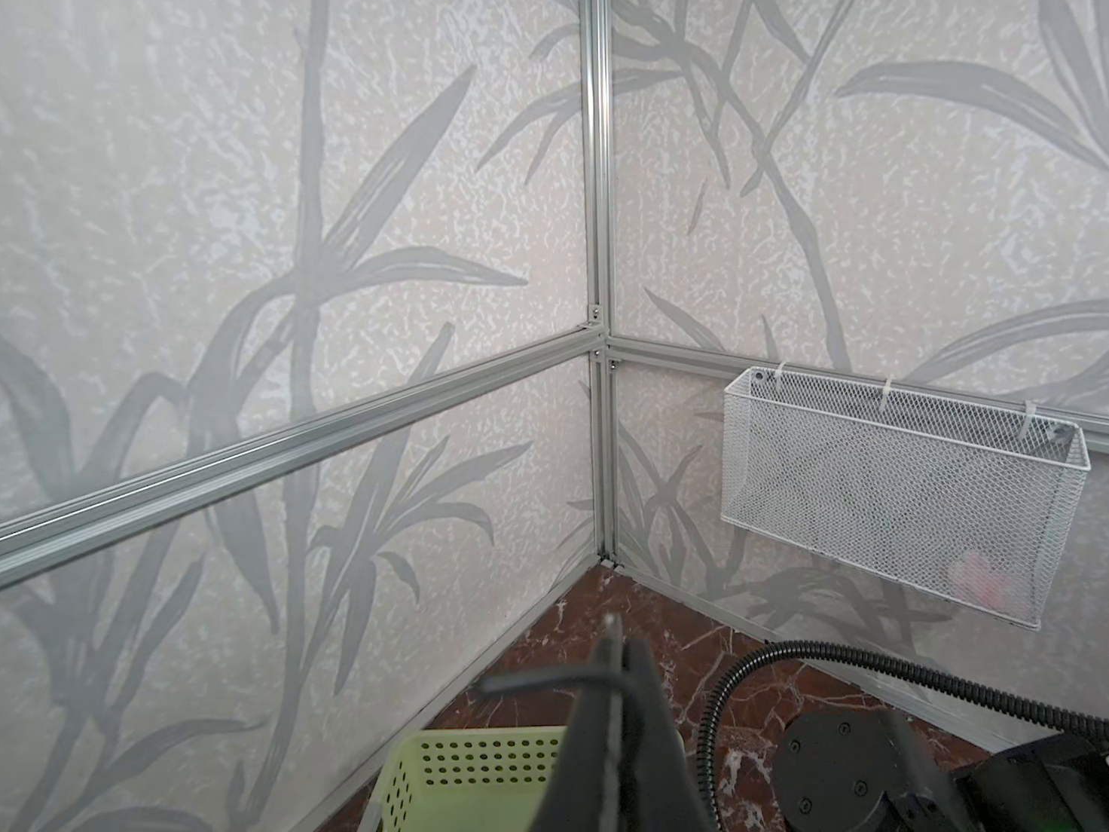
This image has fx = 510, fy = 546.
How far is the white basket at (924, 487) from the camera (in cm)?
55.7
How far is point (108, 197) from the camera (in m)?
0.357
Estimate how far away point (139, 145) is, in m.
0.365
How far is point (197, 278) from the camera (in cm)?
40.6
